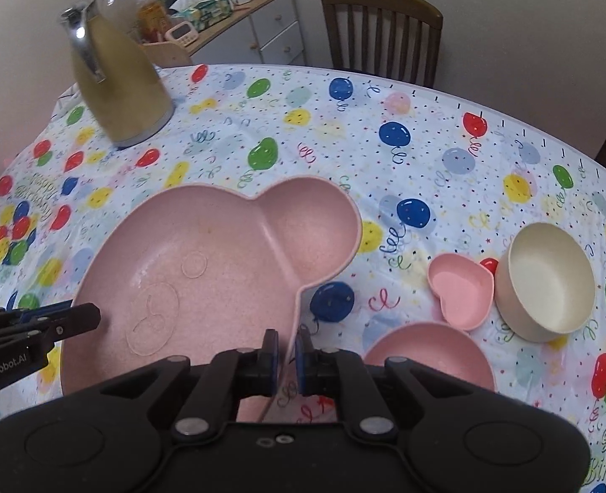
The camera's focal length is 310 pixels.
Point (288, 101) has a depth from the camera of 461 millimeters.
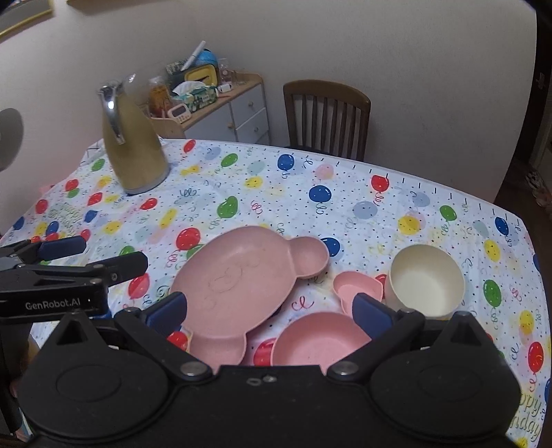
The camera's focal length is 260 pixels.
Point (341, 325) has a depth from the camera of 276 millimeters.
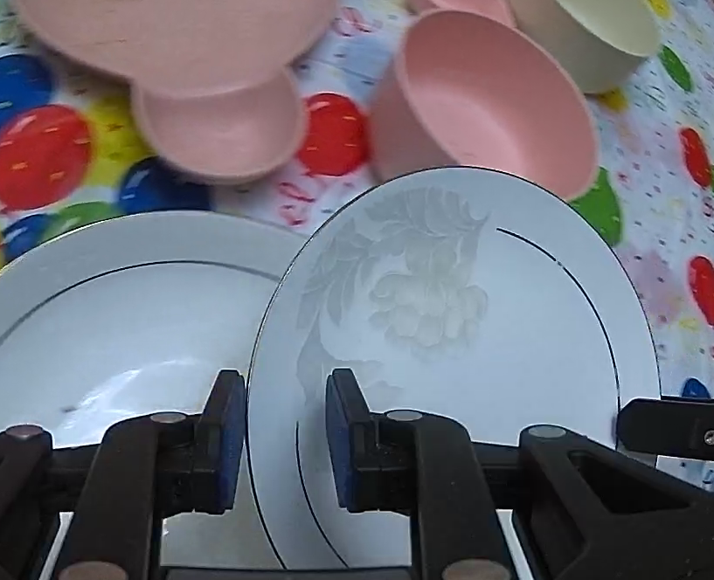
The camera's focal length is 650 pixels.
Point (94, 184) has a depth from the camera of 250 millimeters.
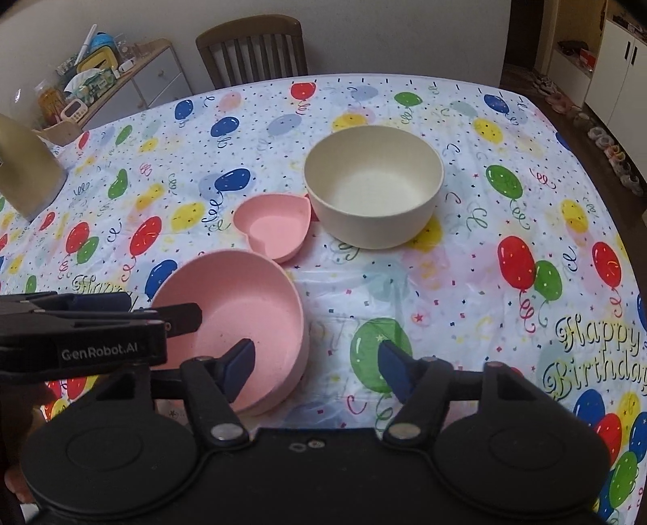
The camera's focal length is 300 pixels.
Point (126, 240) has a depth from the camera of 301 millimeters.
